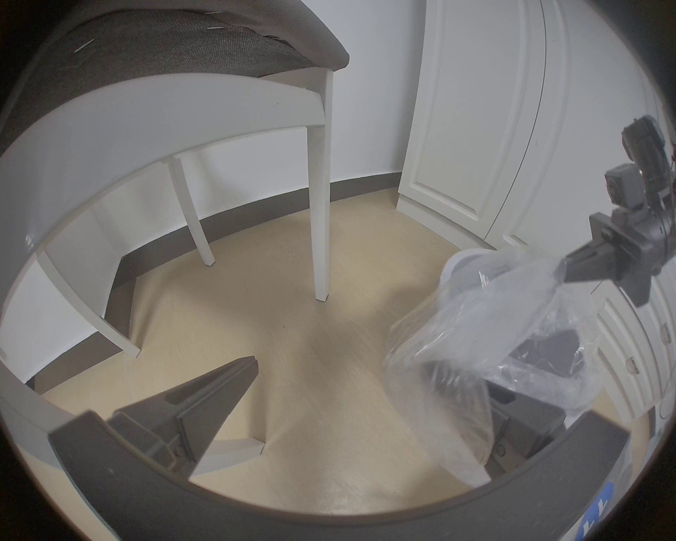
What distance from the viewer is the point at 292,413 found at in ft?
0.841

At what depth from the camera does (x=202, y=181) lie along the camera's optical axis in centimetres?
44.1

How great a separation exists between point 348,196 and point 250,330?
735 millimetres

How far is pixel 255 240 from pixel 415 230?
1.990 feet

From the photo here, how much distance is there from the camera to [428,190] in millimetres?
613

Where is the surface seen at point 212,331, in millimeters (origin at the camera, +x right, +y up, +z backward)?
(-282, -136, -348)

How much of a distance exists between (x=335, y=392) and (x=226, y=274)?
41.8 cm

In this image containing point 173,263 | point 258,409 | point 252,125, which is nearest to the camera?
point 252,125

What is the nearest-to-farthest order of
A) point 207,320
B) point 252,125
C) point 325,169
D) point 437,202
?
point 252,125, point 325,169, point 207,320, point 437,202

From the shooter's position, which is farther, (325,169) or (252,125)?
(325,169)

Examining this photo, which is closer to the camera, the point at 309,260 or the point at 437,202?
the point at 309,260

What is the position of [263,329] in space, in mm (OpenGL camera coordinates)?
(-160, -126, -367)

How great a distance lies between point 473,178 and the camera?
0.454 metres

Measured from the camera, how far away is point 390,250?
582 millimetres

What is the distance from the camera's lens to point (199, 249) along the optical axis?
447mm

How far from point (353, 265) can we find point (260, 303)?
27.2cm

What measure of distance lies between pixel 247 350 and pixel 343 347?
19.7 centimetres

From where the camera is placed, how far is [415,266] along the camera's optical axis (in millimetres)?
532

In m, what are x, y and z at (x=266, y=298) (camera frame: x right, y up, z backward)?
(-0.172, -0.067, -0.424)

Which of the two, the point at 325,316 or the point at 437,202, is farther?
the point at 437,202

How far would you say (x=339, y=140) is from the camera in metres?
0.630

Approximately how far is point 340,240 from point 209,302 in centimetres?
43.5

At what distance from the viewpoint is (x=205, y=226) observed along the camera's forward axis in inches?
20.54
